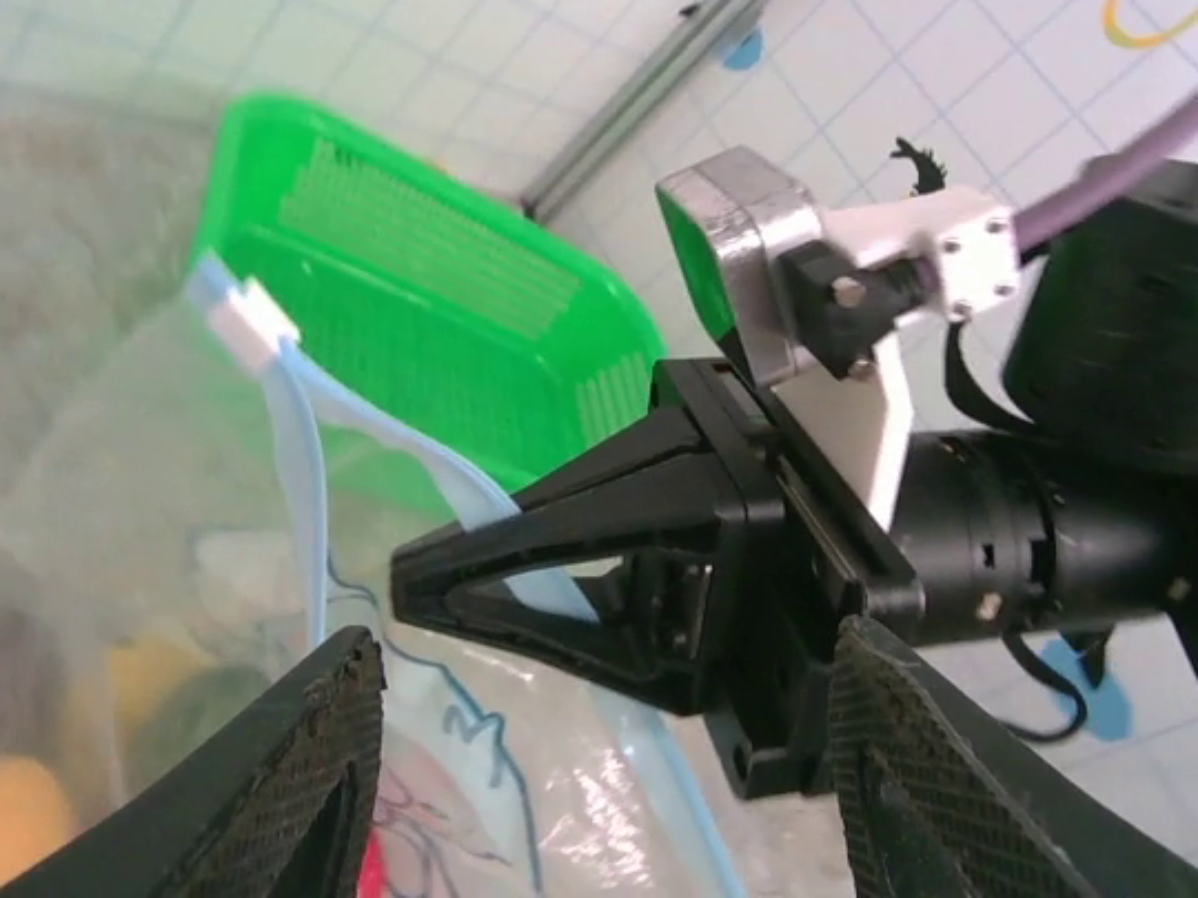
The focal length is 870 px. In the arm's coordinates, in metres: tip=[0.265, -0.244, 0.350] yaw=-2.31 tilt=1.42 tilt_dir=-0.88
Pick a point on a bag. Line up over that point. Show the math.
Bag: at (518, 777)
Spot straight below the gripper: below the picture
Error right in the picture ≈ 0.075 m
Error up in the picture ≈ 0.055 m
Picture right, in the arm's axes = (cos(yaw), sin(yaw)) = (cos(-2.31), sin(-2.31)) = (-0.674, -0.739)
Picture up, in the arm's axes = (-sin(yaw), cos(yaw)) = (0.739, -0.674)
Move = error right * picture right + error up * picture up = 0.075 * (-0.674, -0.739) + 0.055 * (0.739, -0.674) = (-0.010, -0.092) m
New position = tip + move = (0.265, -0.244) + (-0.010, -0.092) = (0.255, -0.336) m
Distance to move = sqrt((-0.010)^2 + (-0.092)^2) = 0.093 m
Lined up to begin with (within 0.02 m)? 0.093 >= 0.02, so no
